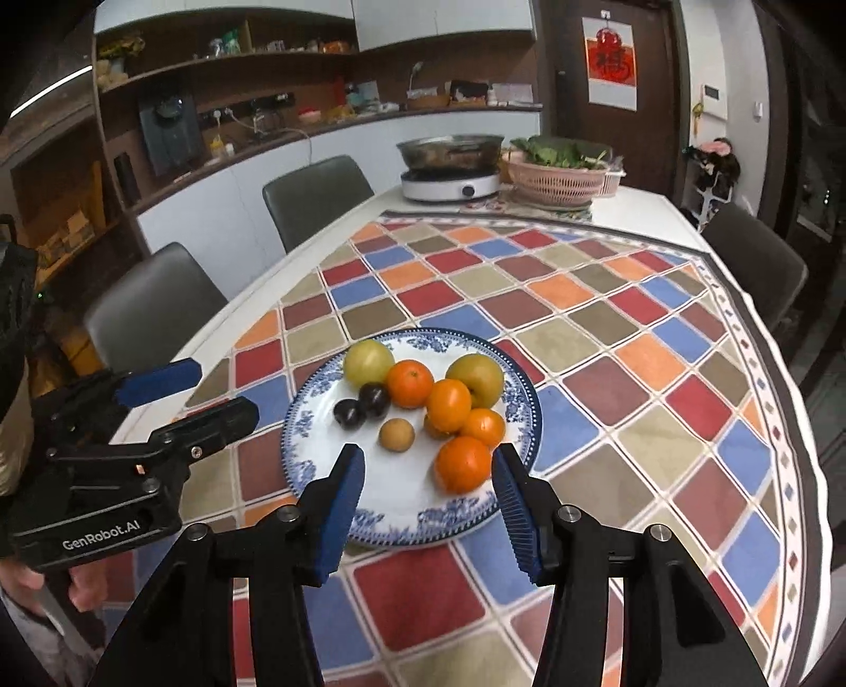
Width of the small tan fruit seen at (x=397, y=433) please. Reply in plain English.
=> My estimate is 0.027 metres.
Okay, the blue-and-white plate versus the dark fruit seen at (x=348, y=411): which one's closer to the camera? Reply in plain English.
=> The blue-and-white plate.
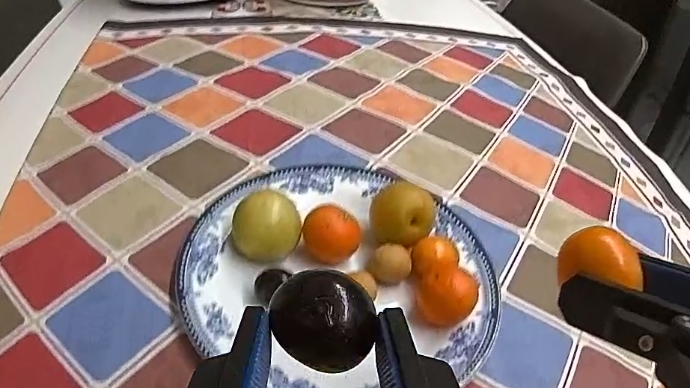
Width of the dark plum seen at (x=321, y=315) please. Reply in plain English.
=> My estimate is 0.028 metres.
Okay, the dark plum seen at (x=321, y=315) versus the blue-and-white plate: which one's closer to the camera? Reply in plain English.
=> The dark plum.
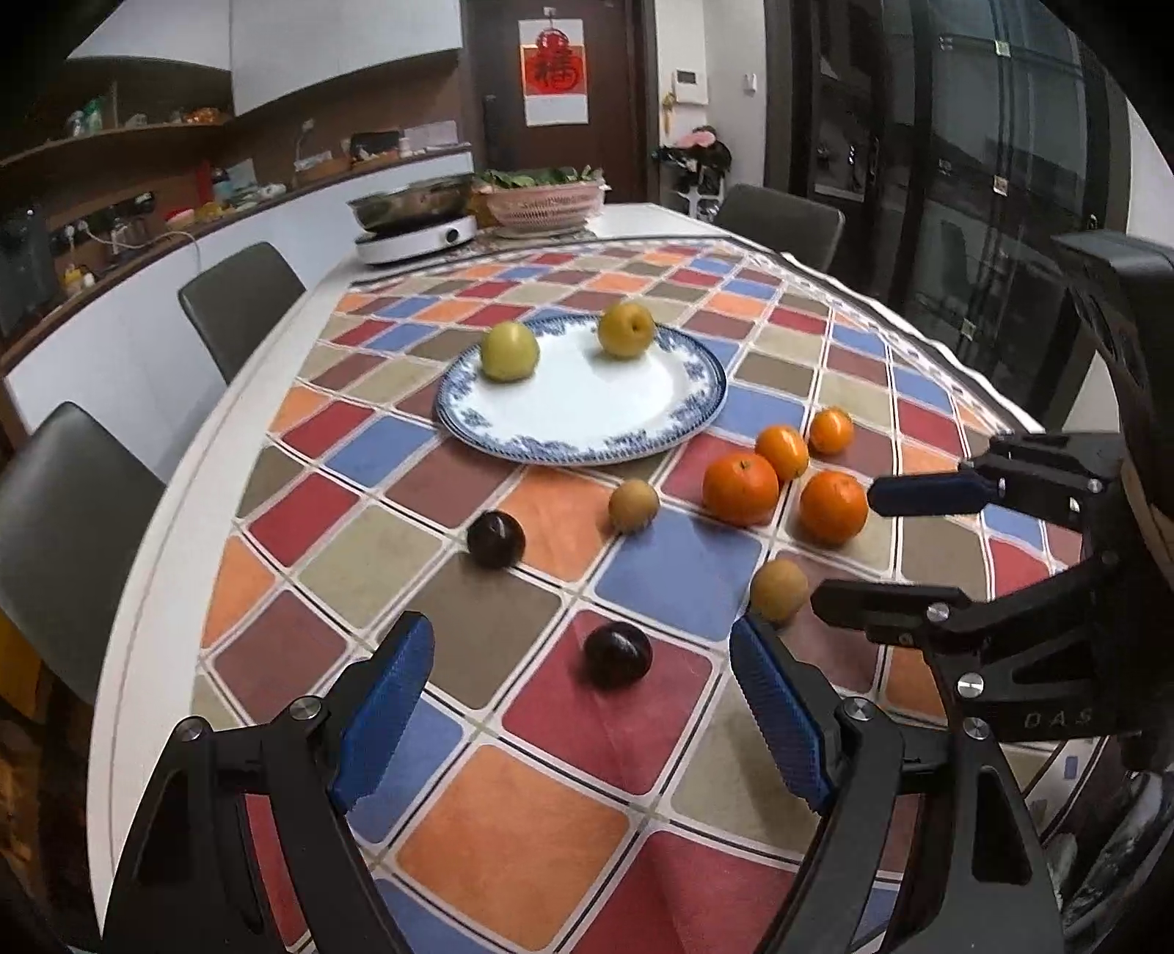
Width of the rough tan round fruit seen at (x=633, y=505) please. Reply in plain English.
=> My estimate is 0.028 metres.
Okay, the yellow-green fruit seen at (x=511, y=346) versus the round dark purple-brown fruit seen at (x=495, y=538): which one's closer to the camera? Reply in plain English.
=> The round dark purple-brown fruit.
